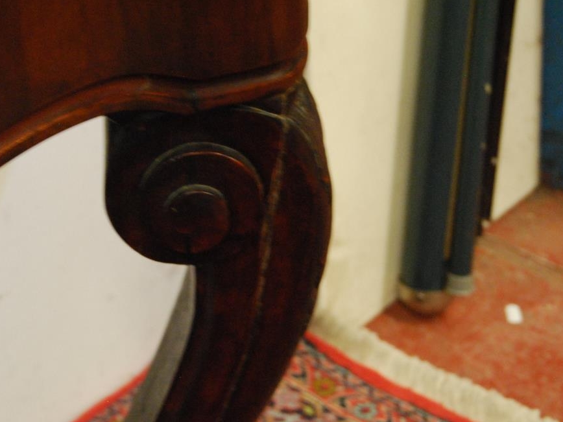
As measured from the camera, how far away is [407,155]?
5.40ft

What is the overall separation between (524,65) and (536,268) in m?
0.36

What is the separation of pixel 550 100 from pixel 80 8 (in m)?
1.59

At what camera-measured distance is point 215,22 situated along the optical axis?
0.49 meters

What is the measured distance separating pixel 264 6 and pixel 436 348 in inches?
48.4

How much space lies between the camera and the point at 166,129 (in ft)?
1.73

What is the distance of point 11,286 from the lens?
1.22 meters

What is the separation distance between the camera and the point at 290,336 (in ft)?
2.03

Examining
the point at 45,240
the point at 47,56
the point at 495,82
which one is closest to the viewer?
the point at 47,56

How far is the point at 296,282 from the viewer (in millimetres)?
596

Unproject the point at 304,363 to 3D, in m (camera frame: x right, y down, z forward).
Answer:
(0.03, 0.23, 1.55)

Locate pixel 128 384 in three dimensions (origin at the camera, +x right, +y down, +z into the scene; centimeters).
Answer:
(-22, 24, 148)

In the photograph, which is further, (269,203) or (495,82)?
(495,82)

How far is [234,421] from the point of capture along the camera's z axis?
2.10 feet

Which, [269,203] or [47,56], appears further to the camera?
[269,203]

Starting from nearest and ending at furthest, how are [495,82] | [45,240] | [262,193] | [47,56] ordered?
[47,56]
[262,193]
[45,240]
[495,82]

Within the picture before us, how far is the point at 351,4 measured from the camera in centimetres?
139

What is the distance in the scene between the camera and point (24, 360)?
1292 millimetres

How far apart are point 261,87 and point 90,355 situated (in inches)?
37.2

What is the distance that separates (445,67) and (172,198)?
1039mm

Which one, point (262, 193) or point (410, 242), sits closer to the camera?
point (262, 193)

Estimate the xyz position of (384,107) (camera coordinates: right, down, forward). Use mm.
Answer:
(152, -153, 1548)

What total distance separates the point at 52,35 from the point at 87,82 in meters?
0.03
